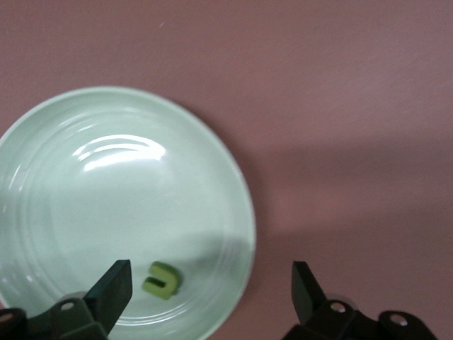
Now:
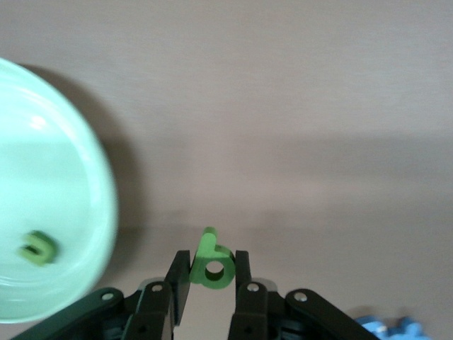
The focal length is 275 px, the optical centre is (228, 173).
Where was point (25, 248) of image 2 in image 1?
[149, 281]
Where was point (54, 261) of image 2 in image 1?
[179, 292]
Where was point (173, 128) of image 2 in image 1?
[290, 138]
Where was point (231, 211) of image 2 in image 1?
[356, 213]
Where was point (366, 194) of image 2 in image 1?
out of view
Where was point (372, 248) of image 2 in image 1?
out of view
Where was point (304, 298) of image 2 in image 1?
on the gripper
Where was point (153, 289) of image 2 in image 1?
on the gripper
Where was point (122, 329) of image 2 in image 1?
on the gripper
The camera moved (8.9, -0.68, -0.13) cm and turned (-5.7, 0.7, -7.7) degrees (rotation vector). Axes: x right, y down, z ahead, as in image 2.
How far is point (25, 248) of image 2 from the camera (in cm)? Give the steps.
In image 1: (149, 281)
Lens distortion: small
With the camera's turn undone = (149, 281) rotated by (5.7, -0.7, 7.7) degrees = (136, 240)
Parallax in x = 136 - 25 = 111 px
Pixels from centre = 136 - 228 = -92 px
Depth = (focal length × move right - pixels from centre × move ahead) / parallax = (275 × 8.9 - (-92) × (-0.13)) / 111 = (2447.5 - 11.96) / 111 = 2435.54 / 111 = 21.9 cm
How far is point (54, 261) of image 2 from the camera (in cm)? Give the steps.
In image 1: (179, 292)
Lens distortion: small
With the camera's turn undone = (179, 292) rotated by (5.7, -0.7, 7.7) degrees = (164, 254)
Parallax in x = 164 - 54 = 110 px
Pixels from centre = 164 - 228 = -64 px
Depth = (focal length × move right - pixels from centre × move ahead) / parallax = (275 × 8.9 - (-64) × (-0.13)) / 110 = (2447.5 - 8.32) / 110 = 2439.18 / 110 = 22.2 cm
